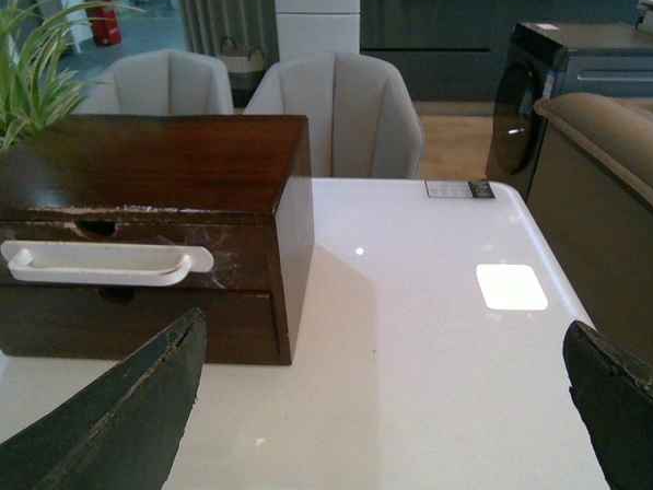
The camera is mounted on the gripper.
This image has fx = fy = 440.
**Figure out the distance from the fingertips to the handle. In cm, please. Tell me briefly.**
Distance from the fingertips to the handle: 39.9 centimeters.

